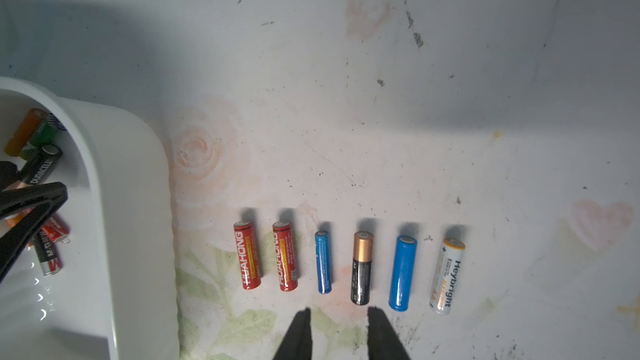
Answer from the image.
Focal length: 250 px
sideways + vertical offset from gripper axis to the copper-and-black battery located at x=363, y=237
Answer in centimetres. 2.2 cm to the right / 2.7 cm down
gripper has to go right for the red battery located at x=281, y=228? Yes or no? no
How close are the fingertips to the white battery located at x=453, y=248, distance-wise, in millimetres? around 107 mm
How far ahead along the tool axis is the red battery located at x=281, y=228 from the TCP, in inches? around 3.2 in
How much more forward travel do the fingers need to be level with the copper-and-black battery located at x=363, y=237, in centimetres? around 7.5 cm
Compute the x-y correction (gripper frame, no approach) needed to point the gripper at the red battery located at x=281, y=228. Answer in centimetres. 3.6 cm to the left / 2.5 cm down
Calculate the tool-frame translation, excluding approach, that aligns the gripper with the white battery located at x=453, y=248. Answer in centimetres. 8.0 cm to the right / 2.8 cm down
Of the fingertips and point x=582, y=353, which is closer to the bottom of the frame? point x=582, y=353
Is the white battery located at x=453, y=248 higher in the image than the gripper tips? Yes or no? yes
